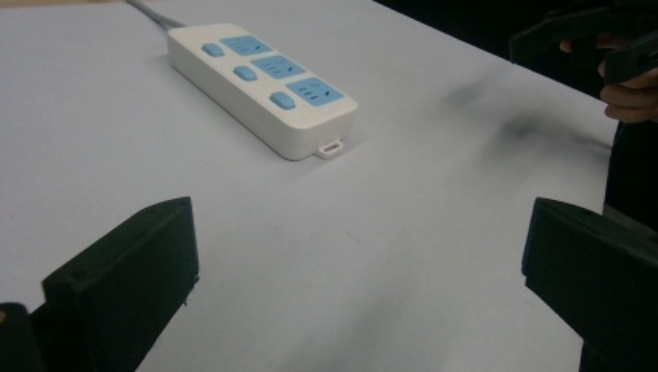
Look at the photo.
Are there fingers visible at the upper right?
Yes, part of a hand can be seen there.
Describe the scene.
A white power strip with three blue socket panels and three blue buttons lies on a pale surface, its cord running off the top edge. Dark gripper jaws show at the lower left and right. Part of a hand and another dark device are visible at the upper right.
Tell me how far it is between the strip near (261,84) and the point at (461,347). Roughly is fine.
Close to 0.21m.
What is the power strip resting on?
A white tabletop
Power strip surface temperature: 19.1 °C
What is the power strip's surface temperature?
19.1 °C
